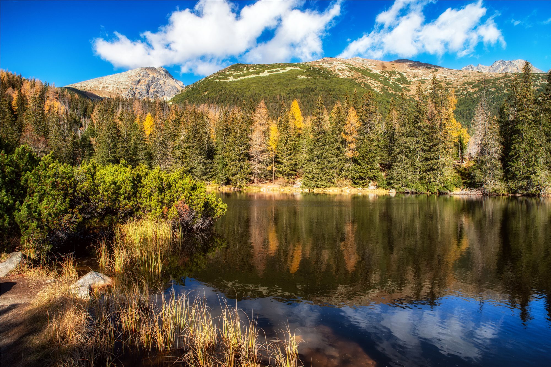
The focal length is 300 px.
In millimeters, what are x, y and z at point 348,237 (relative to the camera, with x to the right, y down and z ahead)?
(4823, 3615, 19844)

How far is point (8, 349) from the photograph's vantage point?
615 cm

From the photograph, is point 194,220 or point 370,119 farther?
point 370,119

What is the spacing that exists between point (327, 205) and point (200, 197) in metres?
21.3

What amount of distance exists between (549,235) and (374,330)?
1975 centimetres

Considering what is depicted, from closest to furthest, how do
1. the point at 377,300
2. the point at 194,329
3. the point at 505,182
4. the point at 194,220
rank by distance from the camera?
the point at 194,329 → the point at 377,300 → the point at 194,220 → the point at 505,182

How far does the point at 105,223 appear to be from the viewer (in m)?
15.5

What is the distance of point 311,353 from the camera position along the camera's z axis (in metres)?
7.19

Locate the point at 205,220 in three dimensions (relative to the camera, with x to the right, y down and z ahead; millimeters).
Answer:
(-4881, 2590, 20875)

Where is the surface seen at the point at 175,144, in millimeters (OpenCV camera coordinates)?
(-25724, -9970, 76938)

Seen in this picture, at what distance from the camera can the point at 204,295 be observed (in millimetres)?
10523

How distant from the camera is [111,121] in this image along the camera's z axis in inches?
3147

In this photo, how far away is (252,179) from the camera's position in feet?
227

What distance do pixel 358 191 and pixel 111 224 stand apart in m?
51.5

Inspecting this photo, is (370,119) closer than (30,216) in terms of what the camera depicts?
No

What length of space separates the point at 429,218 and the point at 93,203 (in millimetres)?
27313

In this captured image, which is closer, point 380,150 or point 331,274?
point 331,274

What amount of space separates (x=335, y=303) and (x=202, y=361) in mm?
5231

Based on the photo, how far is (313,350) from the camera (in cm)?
730

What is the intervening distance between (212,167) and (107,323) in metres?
66.0

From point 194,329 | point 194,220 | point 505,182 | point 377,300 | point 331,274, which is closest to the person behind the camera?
point 194,329

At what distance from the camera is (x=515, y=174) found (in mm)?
52000

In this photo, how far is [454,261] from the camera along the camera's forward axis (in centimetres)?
1493
